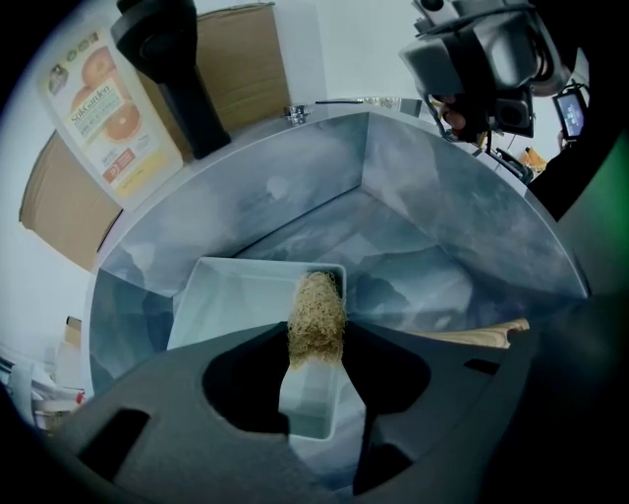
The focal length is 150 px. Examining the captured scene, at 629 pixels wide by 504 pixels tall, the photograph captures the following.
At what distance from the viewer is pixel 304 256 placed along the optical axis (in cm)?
20.7

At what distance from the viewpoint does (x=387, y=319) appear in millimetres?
147

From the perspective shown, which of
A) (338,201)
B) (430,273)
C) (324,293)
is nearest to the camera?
(324,293)

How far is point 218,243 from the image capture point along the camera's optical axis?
0.187 metres

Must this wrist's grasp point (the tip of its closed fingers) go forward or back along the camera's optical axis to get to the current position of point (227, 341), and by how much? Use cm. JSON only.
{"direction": "back", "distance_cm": 5.2}

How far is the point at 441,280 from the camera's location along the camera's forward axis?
0.512 ft

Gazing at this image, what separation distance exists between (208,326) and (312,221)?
21.7 cm

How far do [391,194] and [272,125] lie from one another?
0.199m

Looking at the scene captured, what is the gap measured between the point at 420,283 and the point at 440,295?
0.103 feet

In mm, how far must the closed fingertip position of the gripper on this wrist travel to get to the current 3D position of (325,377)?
82

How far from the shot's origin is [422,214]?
184mm

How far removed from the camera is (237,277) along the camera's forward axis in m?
0.197

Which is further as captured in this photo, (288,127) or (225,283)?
(225,283)

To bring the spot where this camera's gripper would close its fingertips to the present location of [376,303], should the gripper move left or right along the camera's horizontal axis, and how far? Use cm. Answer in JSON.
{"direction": "right", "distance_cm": 6.4}

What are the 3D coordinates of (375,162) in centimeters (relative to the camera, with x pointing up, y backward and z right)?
(13.8, -20.5, 9.7)

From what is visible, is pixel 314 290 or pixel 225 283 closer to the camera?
pixel 314 290

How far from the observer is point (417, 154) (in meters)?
0.141

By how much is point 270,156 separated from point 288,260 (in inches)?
5.28

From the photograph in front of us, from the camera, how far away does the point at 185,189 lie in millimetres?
113

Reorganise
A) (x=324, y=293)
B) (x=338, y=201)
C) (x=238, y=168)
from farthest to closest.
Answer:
1. (x=338, y=201)
2. (x=238, y=168)
3. (x=324, y=293)

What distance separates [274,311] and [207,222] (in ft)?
0.441

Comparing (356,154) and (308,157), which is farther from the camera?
(356,154)

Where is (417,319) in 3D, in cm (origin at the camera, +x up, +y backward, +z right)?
(-7.9, -14.0, 11.6)

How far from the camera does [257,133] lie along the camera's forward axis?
139 mm

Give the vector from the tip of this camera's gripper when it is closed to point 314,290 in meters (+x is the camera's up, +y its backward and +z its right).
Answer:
(0.022, -0.002, -0.009)

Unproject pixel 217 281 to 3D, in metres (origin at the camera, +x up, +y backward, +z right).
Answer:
(-0.045, -0.194, -0.143)

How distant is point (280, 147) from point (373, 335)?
18.4 centimetres
